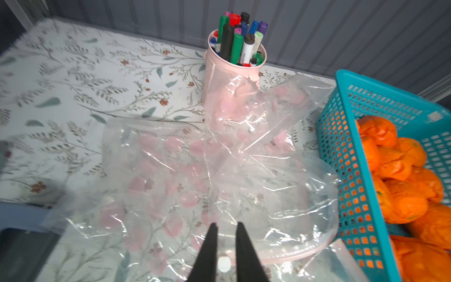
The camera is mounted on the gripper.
Query: For alignment with the larger orange near column 395, row 167, would you move the gripper left or right?
Result: right
